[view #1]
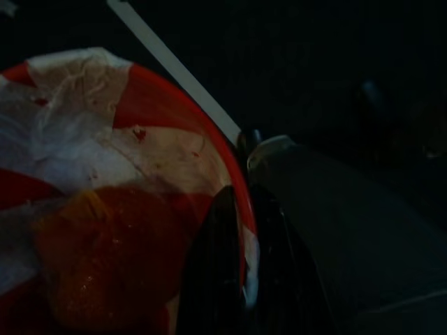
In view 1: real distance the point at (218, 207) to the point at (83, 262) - 0.10m
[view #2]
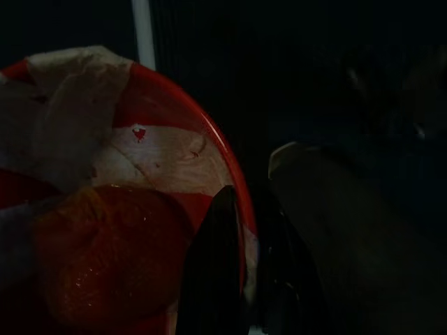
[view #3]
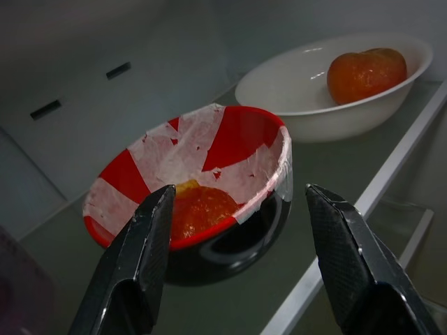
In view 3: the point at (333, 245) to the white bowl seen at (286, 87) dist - 0.28m
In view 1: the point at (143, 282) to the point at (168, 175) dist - 0.05m
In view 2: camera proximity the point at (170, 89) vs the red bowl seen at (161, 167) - The point at (170, 89)
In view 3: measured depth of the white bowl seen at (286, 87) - 0.33m
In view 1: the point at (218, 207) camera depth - 0.08m
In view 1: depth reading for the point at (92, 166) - 0.14m
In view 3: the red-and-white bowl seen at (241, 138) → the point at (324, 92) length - 0.14m
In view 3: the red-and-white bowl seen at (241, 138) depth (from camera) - 0.22m
